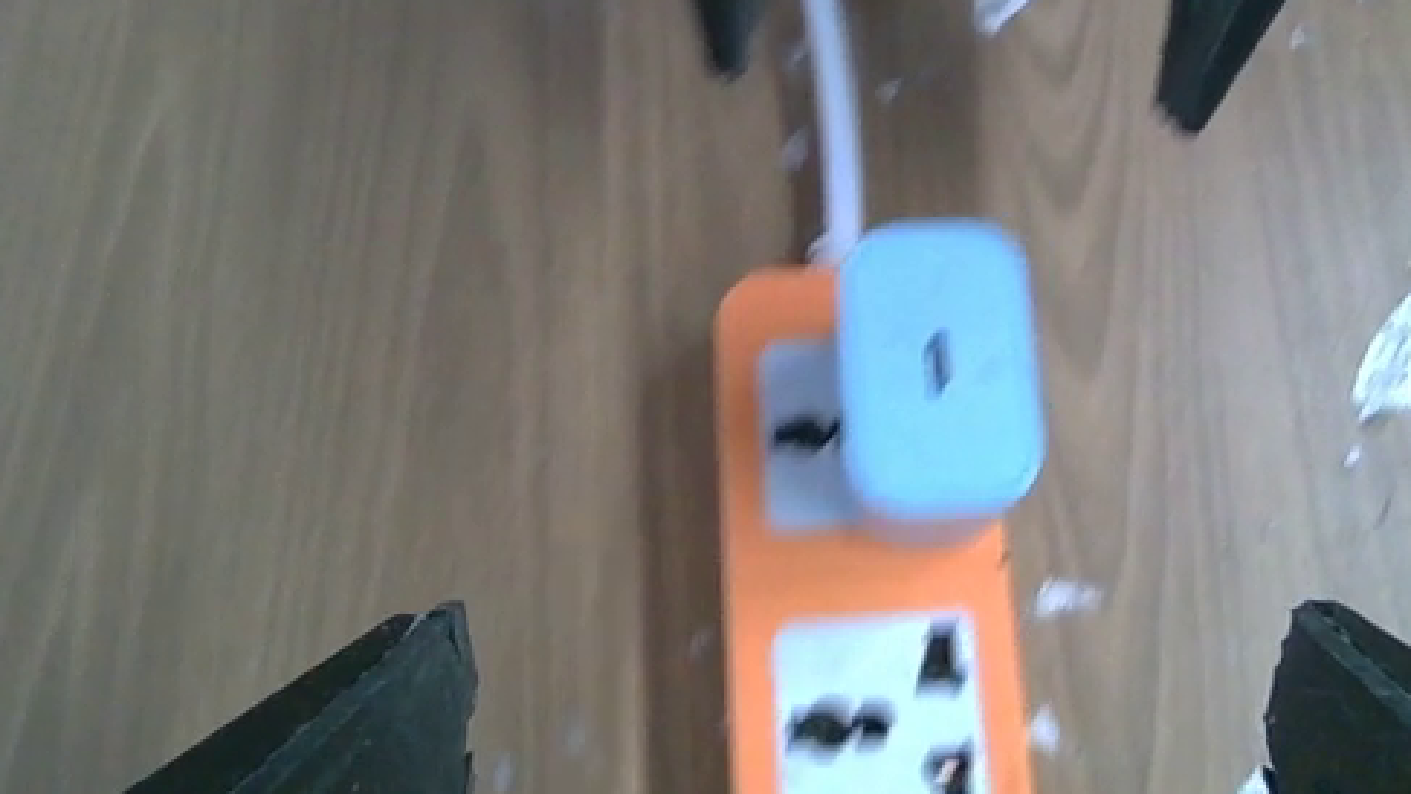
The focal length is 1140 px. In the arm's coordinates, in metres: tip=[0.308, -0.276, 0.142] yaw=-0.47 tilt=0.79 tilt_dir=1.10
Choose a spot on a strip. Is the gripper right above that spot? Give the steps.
Strip: at (879, 757)
Spot straight below the gripper: (872, 682)
Offset right in the image ≈ 0.001 m
Offset up in the image ≈ -0.012 m
Image right, in the arm's axes = (cos(yaw), sin(yaw)) = (cos(-0.47), sin(-0.47)) = (0.892, -0.453)
Image up, in the arm's axes = (-sin(yaw), cos(yaw)) = (0.453, 0.892)
Move = offset right × image right + offset up × image up = 0.001 × (0.892, -0.453) + (-0.012) × (0.453, 0.892) = (-0.005, -0.011) m
Target = tip + move = (0.308, -0.276) + (-0.005, -0.011) = (0.303, -0.287) m
Distance to move = √((-0.005)² + (-0.011)²) = 0.012 m
Lined up (within 0.02 m)? 0.012 < 0.02, so yes
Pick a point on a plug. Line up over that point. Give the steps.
Plug: at (931, 372)
Spot straight below the gripper: (872, 682)
Offset right in the image ≈ 0.010 m
Offset up in the image ≈ 0.042 m
Image right, in the arm's axes = (cos(yaw), sin(yaw)) = (cos(-0.47), sin(-0.47)) = (0.892, -0.453)
Image up, in the arm's axes = (-sin(yaw), cos(yaw)) = (0.453, 0.892)
Move = offset right × image right + offset up × image up = 0.010 × (0.892, -0.453) + 0.042 × (0.453, 0.892) = (0.028, 0.033) m
Target = tip + move = (0.308, -0.276) + (0.028, 0.033) = (0.336, -0.243) m
Distance to move = √(0.028² + 0.033²) = 0.043 m
Lined up to begin with (within 0.02 m)? 0.043 ≥ 0.02, so no
